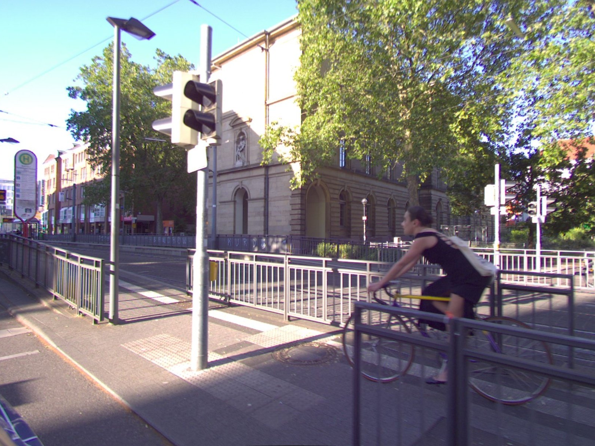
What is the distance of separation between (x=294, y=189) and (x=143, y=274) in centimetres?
1527

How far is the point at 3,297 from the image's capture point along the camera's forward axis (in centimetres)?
743

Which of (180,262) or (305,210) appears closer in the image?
(180,262)

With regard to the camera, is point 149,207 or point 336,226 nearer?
point 336,226

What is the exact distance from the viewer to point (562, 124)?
13166mm

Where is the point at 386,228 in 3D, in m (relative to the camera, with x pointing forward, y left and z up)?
(35.09, -8.40, -0.46)

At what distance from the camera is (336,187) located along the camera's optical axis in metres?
28.6

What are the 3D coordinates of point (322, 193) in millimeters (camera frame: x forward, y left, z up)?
(27700, -1878, 2110)

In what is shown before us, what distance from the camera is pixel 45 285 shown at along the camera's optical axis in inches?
288

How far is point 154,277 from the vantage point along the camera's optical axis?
1067cm

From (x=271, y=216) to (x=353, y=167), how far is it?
27.7 feet

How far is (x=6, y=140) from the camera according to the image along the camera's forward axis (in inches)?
573

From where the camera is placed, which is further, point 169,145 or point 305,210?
point 169,145

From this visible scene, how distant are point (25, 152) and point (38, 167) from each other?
20.1 inches

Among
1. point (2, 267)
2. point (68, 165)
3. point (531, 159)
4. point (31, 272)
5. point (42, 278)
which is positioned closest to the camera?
point (42, 278)

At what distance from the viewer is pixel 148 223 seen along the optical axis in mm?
60135

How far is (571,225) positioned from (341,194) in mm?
17060

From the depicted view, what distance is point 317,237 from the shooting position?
1668 centimetres

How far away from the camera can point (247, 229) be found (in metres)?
34.2

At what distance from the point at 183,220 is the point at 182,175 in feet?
60.2

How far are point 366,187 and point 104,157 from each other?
24.9m

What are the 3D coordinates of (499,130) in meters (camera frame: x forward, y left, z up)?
(16.10, -8.72, 3.88)

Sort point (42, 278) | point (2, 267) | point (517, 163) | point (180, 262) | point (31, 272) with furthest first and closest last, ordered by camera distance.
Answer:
point (517, 163) → point (180, 262) → point (2, 267) → point (31, 272) → point (42, 278)
